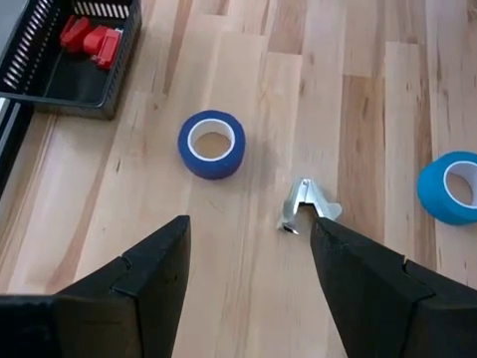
Taking leftward in the camera view as positive, is the sideways position of the silver staple remover at column 304, row 193 minus that of the gripper positive or negative?
Options: positive | negative
Answer: negative
If the silver staple remover at column 304, row 193 stays put and the blue tape roll at column 462, row 186 is nudged sideways toward it, is the blue tape roll at column 462, row 186 nudged right or left?
Options: right | left
Answer: left
Shove the blue tape roll at column 462, row 186 toward the purple tape roll at column 212, row 145: does it go left or right in this picture?
Options: right | left
Answer: left
